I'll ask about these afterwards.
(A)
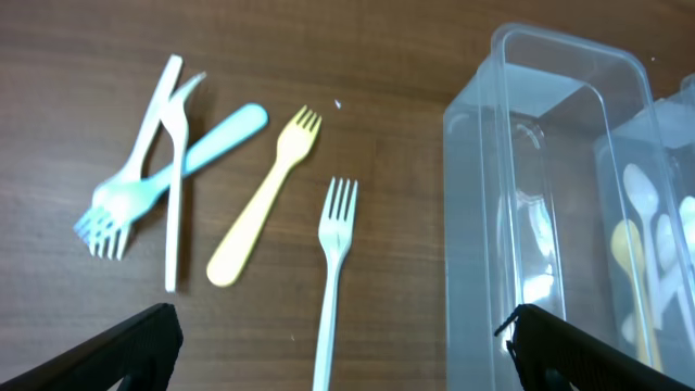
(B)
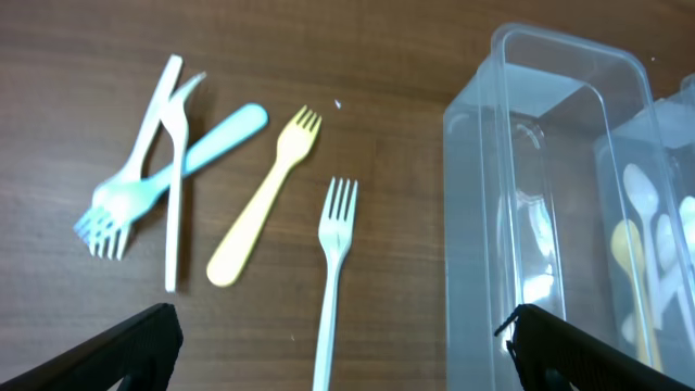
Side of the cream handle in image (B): left.
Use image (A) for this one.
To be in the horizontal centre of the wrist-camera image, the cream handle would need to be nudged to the right.
